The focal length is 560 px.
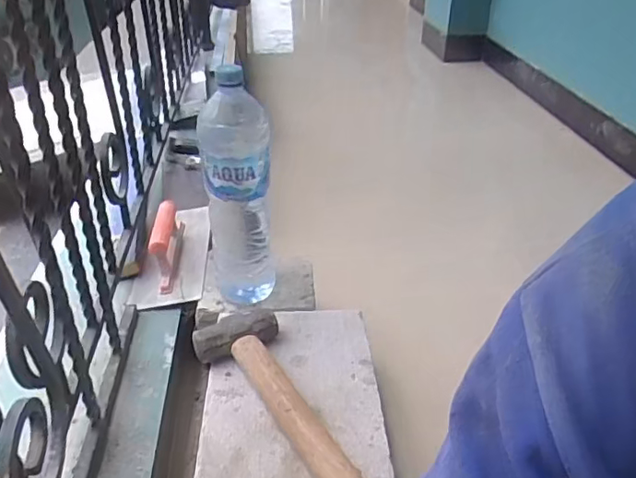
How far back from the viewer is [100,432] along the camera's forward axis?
0.592m

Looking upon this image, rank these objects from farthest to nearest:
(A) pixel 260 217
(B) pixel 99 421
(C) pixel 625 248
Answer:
(A) pixel 260 217, (B) pixel 99 421, (C) pixel 625 248

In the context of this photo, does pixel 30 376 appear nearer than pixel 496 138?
Yes

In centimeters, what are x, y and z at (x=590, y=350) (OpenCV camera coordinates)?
(8.5, 3.5, 17.6)

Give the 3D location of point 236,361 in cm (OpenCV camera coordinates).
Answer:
(-9.7, 14.5, 66.3)

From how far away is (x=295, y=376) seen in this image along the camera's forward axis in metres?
0.659

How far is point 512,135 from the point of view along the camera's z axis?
1.574 m

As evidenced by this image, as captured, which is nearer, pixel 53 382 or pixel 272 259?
pixel 53 382

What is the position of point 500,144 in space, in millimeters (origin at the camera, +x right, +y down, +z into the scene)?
(512, -265, 1575)

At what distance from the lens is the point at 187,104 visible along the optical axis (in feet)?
4.252

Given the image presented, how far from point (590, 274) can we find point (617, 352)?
0.091 ft

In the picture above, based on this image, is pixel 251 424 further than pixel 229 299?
No

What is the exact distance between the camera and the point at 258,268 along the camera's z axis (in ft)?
2.643

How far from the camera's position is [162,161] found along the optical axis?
1.124 meters

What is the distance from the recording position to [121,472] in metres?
0.564

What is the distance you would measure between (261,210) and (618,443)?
0.619 m

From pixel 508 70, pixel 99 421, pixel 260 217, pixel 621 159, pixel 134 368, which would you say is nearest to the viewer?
pixel 99 421

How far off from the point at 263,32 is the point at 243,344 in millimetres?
2039

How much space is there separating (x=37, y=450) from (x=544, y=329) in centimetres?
41.6

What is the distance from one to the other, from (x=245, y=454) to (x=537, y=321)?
0.447 metres

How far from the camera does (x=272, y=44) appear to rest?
7.699 feet

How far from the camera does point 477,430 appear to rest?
0.205 m

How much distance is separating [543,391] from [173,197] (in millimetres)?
1032
